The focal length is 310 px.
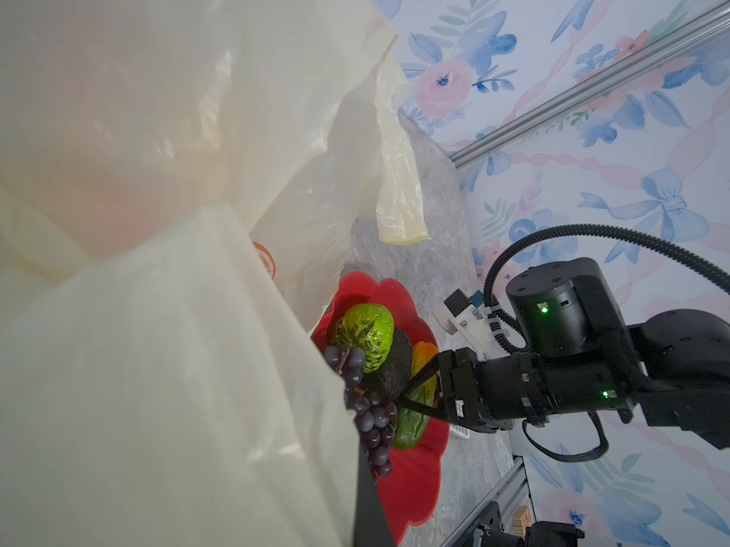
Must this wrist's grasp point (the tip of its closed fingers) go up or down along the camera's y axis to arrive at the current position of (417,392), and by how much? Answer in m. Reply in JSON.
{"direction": "down", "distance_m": 0.075}

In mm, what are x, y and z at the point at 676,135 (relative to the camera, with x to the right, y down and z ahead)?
(604, -251, 637)

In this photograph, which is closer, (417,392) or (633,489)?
(417,392)

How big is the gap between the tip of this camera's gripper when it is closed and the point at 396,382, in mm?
260

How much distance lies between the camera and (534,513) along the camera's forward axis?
690mm

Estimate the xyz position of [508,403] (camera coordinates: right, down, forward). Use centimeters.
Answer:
(13.6, 11.7, 29.9)

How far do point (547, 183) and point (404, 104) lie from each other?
0.387 metres

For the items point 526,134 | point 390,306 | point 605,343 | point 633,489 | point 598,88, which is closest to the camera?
point 605,343

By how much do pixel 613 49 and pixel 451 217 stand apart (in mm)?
427

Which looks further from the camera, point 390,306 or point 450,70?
point 450,70

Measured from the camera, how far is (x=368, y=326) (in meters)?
0.303

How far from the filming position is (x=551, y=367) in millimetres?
283

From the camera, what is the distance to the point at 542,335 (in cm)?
26.3

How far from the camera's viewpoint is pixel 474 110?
2.468 ft

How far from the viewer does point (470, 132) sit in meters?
0.827

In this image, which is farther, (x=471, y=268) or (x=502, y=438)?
(x=471, y=268)

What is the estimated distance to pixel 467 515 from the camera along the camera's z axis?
1.587ft

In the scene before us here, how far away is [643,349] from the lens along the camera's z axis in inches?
10.39

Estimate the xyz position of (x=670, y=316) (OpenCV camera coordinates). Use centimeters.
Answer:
(25.3, 3.4, 26.8)

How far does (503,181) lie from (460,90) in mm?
258

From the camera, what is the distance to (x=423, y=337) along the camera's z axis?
42.2 cm

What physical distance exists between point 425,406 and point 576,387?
14.1 centimetres

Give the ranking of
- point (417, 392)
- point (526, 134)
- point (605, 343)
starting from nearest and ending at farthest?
point (605, 343) < point (417, 392) < point (526, 134)

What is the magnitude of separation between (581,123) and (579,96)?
0.176ft

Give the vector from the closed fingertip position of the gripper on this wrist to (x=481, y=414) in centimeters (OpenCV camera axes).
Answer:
(11.4, 7.1, 19.9)

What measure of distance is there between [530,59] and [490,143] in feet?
0.698
